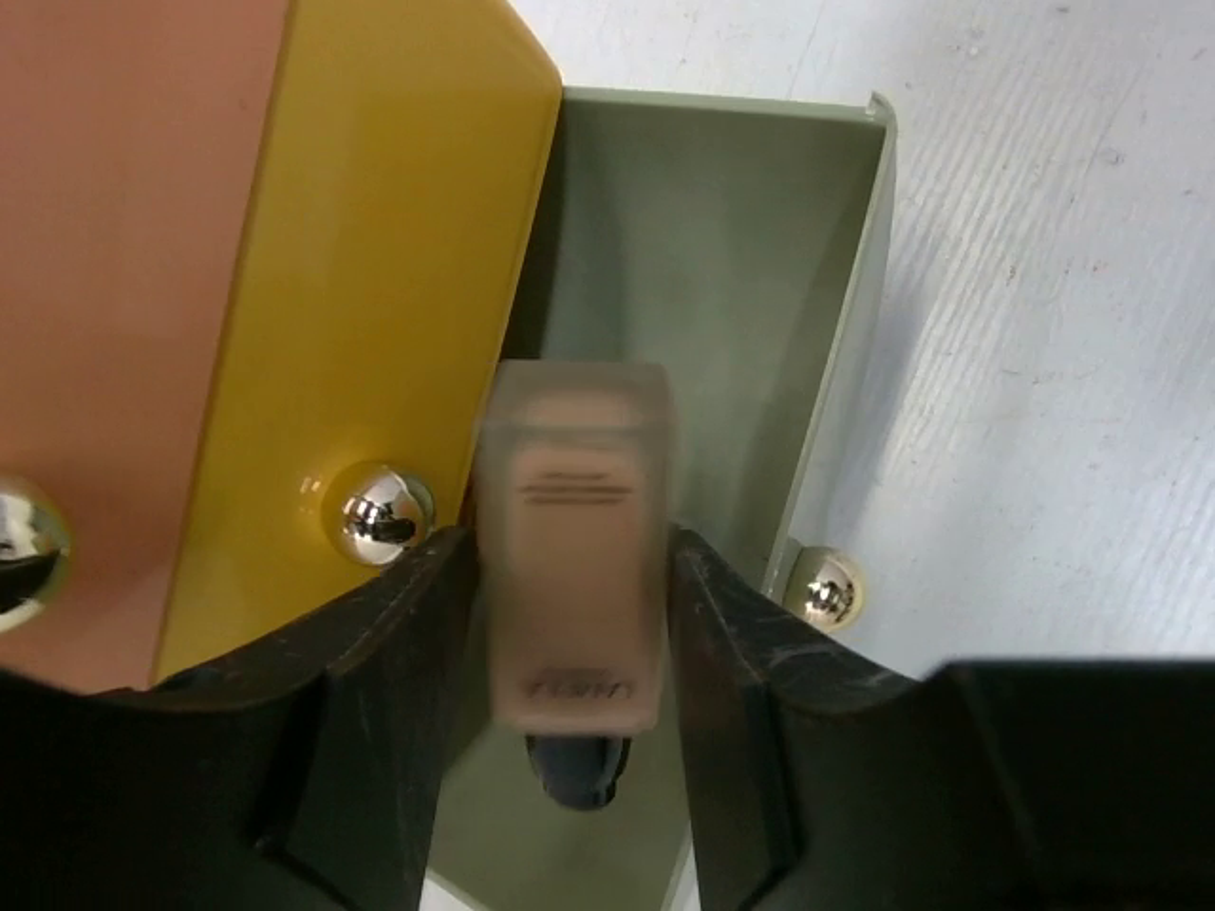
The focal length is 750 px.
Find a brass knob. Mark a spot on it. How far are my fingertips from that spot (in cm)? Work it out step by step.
Where the fingertips would meet: at (566, 546), depth ≈ 14.9 cm
Brass knob: at (35, 545), depth ≈ 9.4 cm
Ahead = object depth - fingertip depth = 9.4 - 14.9 = -5.5 cm
Right of the fingertips ≈ -6.6 cm
Down from the fingertips ≈ -0.6 cm
Distance = √(ahead² + right² + down²) = √((-5.5)² + (-6.6)² + (-0.6)²) = 8.6 cm
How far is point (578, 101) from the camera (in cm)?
18.3
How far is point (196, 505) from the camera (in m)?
0.123
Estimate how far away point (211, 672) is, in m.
0.077
